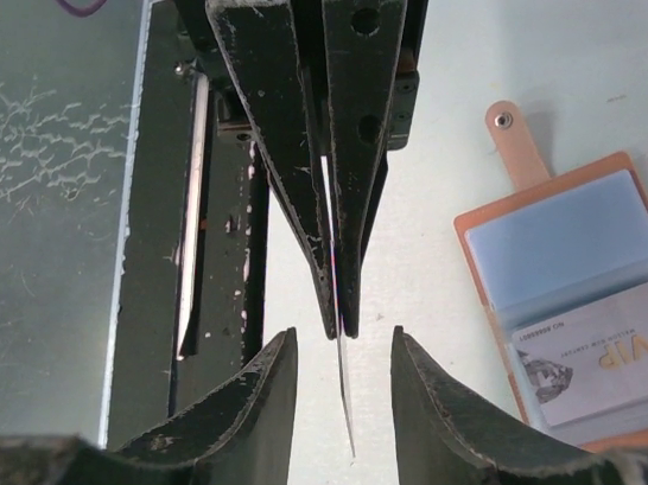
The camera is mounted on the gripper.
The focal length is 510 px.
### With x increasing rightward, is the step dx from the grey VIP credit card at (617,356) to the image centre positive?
no

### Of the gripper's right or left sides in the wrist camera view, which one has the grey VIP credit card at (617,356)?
right

